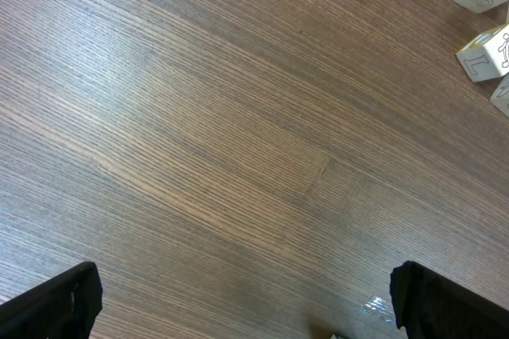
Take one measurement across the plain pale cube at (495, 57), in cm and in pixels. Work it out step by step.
Real size: about 3.8 cm
Edge pixels: (482, 34), (505, 74)
Size in the image = sqrt((505 - 482)^2 + (74 - 34)^2) = 46 px
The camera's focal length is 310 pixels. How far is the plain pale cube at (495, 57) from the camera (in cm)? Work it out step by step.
Distance from the camera = focal length * real size / size in the image = 310 * 3.8 / 46 = 25.6 cm
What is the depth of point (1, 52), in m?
0.219
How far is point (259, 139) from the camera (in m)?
0.249
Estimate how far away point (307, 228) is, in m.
0.262
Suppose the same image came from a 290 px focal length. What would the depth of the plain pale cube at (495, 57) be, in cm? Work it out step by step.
Distance from the camera = focal length * real size / size in the image = 290 * 3.8 / 46 = 24.0 cm
